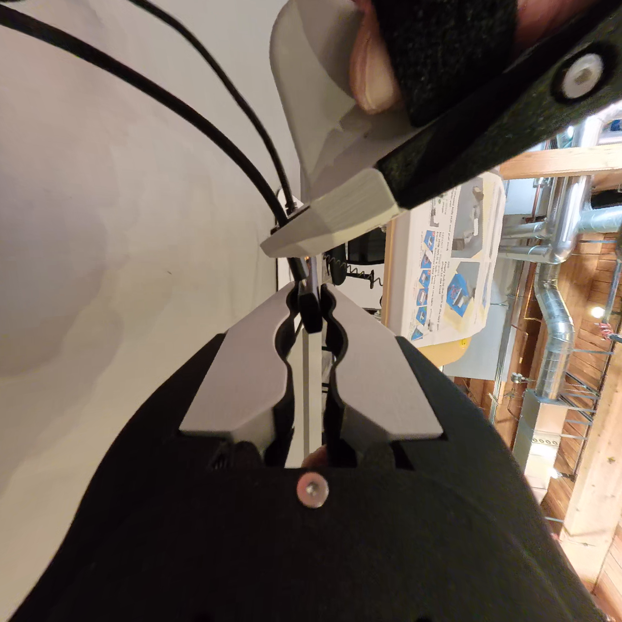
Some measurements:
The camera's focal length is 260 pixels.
pixel (59,485) depth estimate:
0.122 m
camera range to pixel (144,35):
0.153 m
pixel (248,404) distance from viewpoint:
0.070 m
proximity winner pixel (210,94) vs pixel (226,458):
pixel (226,458)
depth excess of pixel (564,360) over pixel (272,109):
2.423 m
pixel (59,485) / pixel (564,360) distance:
3.858 m
distance between pixel (248,404) and pixel (272,109):
0.383 m
